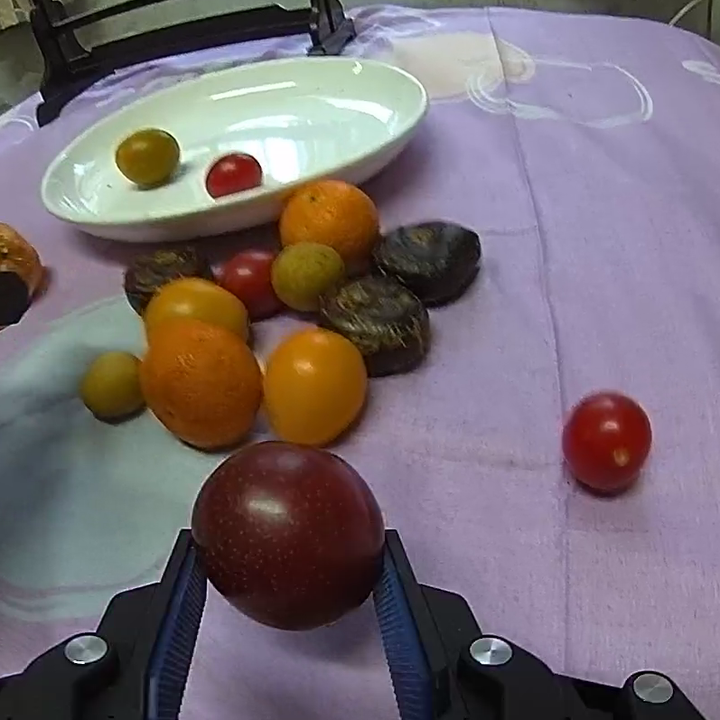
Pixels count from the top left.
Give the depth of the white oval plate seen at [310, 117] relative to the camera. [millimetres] 361mm or so.
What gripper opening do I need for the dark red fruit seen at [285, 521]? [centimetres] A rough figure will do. Just about 4cm.
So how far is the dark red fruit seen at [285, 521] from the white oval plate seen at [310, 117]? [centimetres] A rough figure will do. Roughly 34cm.
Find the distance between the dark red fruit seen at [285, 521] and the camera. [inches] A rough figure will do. Approximately 4in.
